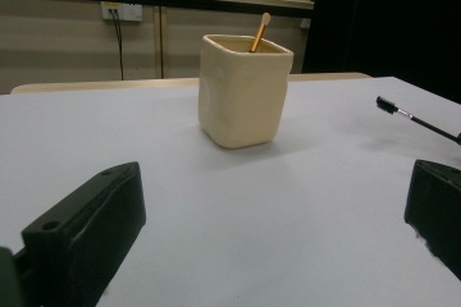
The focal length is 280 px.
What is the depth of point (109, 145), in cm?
29.6
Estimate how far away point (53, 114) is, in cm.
33.6
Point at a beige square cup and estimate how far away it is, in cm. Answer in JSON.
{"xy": [242, 91], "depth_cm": 27.6}
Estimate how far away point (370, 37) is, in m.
1.384
